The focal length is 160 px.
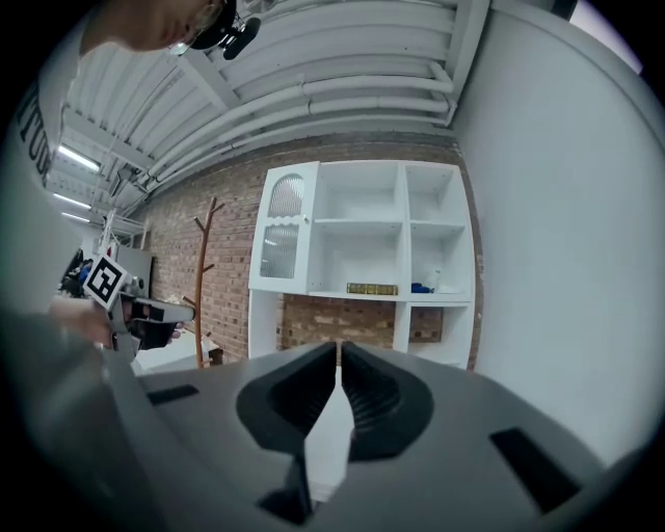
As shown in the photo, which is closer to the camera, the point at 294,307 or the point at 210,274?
the point at 294,307

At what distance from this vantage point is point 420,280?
2.592ft

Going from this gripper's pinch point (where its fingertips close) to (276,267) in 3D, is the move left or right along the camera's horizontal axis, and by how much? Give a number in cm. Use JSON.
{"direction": "left", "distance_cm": 26.4}

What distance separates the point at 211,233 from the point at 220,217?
0.167 m

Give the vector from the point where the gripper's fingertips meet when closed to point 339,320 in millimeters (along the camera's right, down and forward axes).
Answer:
(16, 278, 800)

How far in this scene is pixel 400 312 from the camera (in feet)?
2.184

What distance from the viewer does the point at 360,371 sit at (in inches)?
3.21

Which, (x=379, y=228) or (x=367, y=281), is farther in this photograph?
(x=367, y=281)

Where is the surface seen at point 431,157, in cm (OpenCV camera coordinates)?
(71.4, -82.1, 94.9)

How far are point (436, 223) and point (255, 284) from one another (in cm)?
84.7

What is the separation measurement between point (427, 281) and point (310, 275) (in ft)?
1.775

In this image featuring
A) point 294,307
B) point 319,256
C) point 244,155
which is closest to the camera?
point 319,256

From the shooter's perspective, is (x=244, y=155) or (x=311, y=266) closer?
(x=311, y=266)

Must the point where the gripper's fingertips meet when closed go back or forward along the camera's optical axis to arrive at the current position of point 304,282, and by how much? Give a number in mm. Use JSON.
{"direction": "forward", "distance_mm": 523}

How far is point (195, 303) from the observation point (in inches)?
24.52

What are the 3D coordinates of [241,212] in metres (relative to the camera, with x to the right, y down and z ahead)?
(-0.795, -0.436, 1.143)

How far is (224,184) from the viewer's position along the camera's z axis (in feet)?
4.085

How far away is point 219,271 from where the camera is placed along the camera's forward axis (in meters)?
1.104

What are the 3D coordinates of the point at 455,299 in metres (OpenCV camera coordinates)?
(0.476, 0.140, 0.540)

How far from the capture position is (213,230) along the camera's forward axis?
1.180m

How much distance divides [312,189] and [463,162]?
4.007 feet

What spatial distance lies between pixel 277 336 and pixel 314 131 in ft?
5.514

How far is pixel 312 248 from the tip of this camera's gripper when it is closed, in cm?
59.4

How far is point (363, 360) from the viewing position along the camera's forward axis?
0.080 metres

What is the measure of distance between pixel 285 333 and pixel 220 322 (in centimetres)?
60.1

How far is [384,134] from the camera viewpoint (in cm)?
103.8

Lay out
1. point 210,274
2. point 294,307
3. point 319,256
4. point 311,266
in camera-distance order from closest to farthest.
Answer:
point 311,266
point 319,256
point 294,307
point 210,274
